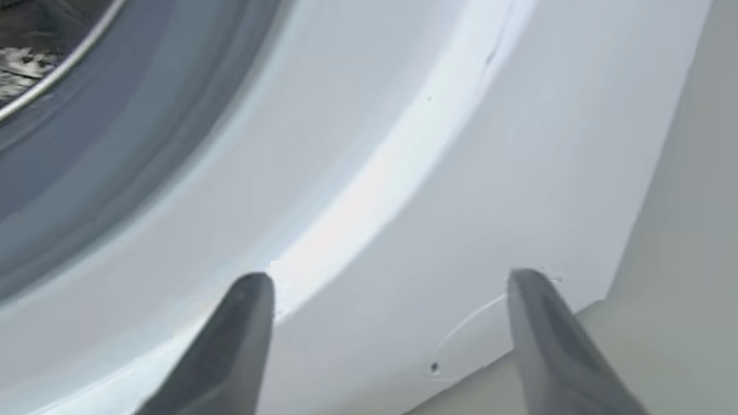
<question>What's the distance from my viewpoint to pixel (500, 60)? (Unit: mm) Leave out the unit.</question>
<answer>224</answer>
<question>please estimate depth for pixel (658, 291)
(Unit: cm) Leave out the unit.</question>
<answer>48.2</answer>
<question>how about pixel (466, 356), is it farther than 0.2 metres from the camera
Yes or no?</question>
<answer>Yes</answer>
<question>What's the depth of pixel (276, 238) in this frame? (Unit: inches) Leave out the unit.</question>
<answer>9.9</answer>
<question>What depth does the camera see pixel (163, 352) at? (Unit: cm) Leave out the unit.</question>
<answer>26.5</answer>
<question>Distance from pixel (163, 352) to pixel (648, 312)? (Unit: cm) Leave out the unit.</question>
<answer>38.4</answer>
